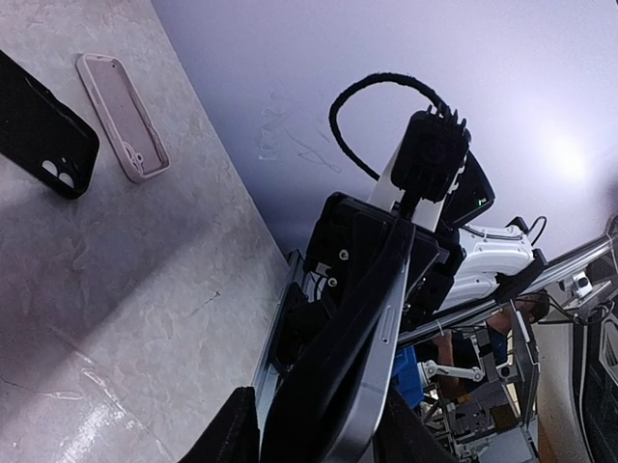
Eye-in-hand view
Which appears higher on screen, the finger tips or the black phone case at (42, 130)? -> the black phone case at (42, 130)
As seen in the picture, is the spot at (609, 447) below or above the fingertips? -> below
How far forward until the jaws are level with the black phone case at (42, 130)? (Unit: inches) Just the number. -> 5.8
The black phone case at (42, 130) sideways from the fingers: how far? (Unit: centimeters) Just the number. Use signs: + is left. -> +20.4
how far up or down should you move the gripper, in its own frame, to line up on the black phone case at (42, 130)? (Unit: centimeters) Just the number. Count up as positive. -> +7.1
